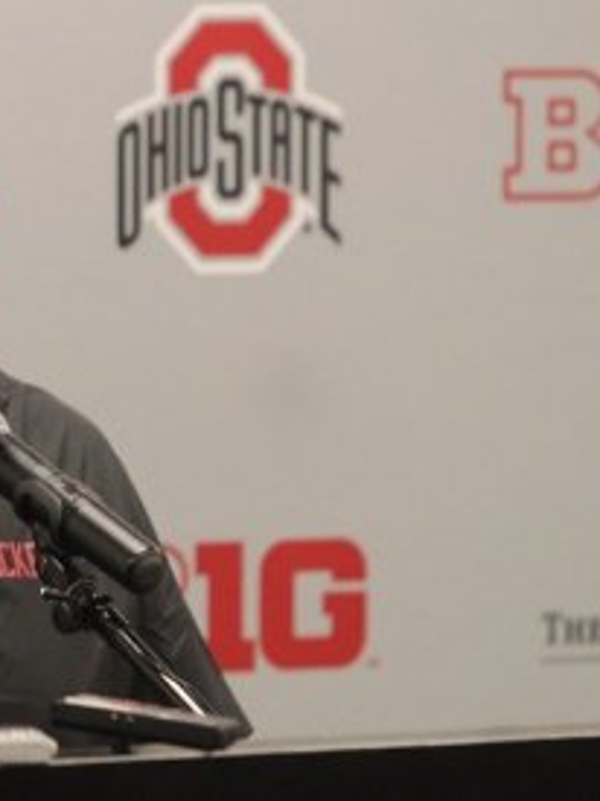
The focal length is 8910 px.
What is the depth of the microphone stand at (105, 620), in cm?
573.8
